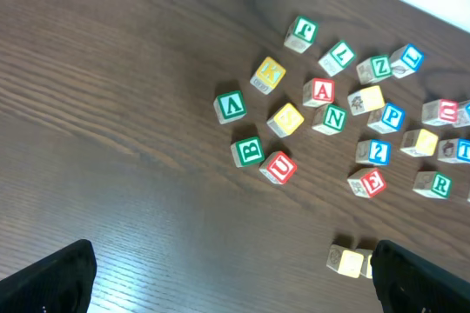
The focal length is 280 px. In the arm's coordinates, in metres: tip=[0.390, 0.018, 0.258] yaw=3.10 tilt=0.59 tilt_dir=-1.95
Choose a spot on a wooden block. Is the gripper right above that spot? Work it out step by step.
Wooden block: pixel (270, 73)
Spot straight below the gripper: (184, 204)
Error right in the image: about 0.099 m
Error up in the image: about 0.162 m
Image right, in the arm's axes = (cos(yaw), sin(yaw)) = (cos(3.10), sin(3.10)) = (-0.999, 0.042)
Image up, in the arm's axes = (-sin(yaw), cos(yaw)) = (-0.042, -0.999)
Move = error right * image right + error up * image up = 0.099 * (-0.999, 0.042) + 0.162 * (-0.042, -0.999) = (-0.106, -0.158) m
New position = tip + move = (0.390, 0.018) + (-0.106, -0.158) = (0.284, -0.140) m
Distance to move = sqrt((-0.106)^2 + (-0.158)^2) = 0.190 m
Lined up (within 0.02 m)? 0.190 >= 0.02, so no
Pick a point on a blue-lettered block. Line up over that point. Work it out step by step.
Blue-lettered block: pixel (386, 117)
Spot straight below the gripper: (184, 204)
Error right in the image: about 0.263 m
Error up in the image: about 0.115 m
Image right, in the arm's axes = (cos(yaw), sin(yaw)) = (cos(3.10), sin(3.10)) = (-0.999, 0.042)
Image up, in the arm's axes = (-sin(yaw), cos(yaw)) = (-0.042, -0.999)
Move = error right * image right + error up * image up = 0.263 * (-0.999, 0.042) + 0.115 * (-0.042, -0.999) = (-0.268, -0.104) m
New position = tip + move = (0.390, 0.018) + (-0.268, -0.104) = (0.122, -0.086) m
Distance to move = sqrt((-0.268)^2 + (-0.104)^2) = 0.287 m
Lined up before moving (within 0.02 m)? 0.287 >= 0.02, so no
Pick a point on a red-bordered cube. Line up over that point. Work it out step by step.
Red-bordered cube: pixel (278, 169)
Spot straight below the gripper: (184, 204)
Error right in the image: about 0.109 m
Error up in the image: about 0.044 m
Image right, in the arm's axes = (cos(yaw), sin(yaw)) = (cos(3.10), sin(3.10)) = (-0.999, 0.042)
Image up, in the arm's axes = (-sin(yaw), cos(yaw)) = (-0.042, -0.999)
Move = error right * image right + error up * image up = 0.109 * (-0.999, 0.042) + 0.044 * (-0.042, -0.999) = (-0.111, -0.039) m
New position = tip + move = (0.390, 0.018) + (-0.111, -0.039) = (0.279, -0.021) m
Distance to move = sqrt((-0.111)^2 + (-0.039)^2) = 0.118 m
Lined up before moving (within 0.02 m)? 0.118 >= 0.02, so no
